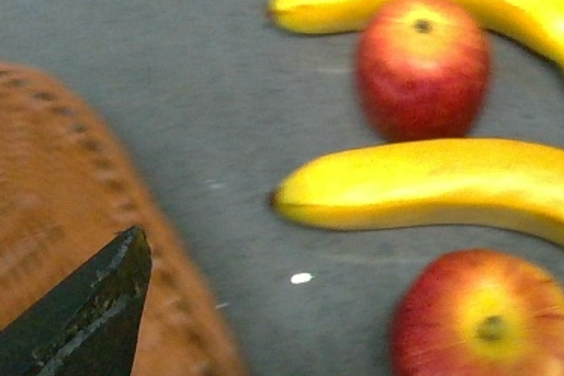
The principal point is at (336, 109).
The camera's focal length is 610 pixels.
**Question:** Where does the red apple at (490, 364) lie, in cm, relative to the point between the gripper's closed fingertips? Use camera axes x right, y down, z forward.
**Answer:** (4.0, 5.9, 8.8)

